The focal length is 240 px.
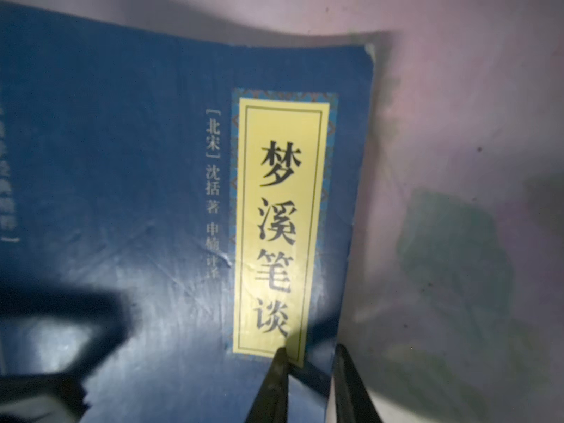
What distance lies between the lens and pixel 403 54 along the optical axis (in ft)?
0.231

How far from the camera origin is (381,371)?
8.8 cm

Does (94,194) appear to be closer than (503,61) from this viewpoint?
No

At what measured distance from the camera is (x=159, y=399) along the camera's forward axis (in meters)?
0.109

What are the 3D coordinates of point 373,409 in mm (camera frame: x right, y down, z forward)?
(24, 49, 60)

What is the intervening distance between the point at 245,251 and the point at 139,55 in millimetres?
70

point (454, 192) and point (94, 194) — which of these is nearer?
point (454, 192)

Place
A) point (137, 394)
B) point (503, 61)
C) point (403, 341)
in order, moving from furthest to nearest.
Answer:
1. point (137, 394)
2. point (403, 341)
3. point (503, 61)

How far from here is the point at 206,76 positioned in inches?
3.10

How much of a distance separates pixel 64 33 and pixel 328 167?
0.325 feet

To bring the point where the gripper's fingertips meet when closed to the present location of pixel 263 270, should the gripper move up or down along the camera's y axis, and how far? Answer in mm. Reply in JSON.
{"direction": "up", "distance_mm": 32}

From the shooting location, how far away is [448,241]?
73 mm

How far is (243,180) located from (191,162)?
0.063 feet

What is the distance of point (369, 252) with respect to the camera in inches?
3.30

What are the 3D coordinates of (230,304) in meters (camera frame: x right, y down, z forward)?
(-0.019, 0.033, 0.093)

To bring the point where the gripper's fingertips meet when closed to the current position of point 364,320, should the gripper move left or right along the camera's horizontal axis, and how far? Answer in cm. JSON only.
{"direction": "right", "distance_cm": 2.3}

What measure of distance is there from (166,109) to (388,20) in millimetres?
76

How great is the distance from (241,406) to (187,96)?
0.378 ft

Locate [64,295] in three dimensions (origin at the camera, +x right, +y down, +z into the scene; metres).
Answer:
(-0.084, 0.031, 0.100)

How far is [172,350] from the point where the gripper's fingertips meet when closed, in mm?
55

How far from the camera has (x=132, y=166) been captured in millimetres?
88

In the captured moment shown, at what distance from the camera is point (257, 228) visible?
0.277 feet

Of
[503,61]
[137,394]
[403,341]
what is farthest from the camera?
[137,394]

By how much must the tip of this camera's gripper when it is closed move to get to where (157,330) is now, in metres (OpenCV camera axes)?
(-0.060, -0.006, 0.007)

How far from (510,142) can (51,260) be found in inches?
6.42

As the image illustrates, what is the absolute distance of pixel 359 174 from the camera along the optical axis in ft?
0.249

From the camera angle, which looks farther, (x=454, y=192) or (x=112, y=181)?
(x=112, y=181)
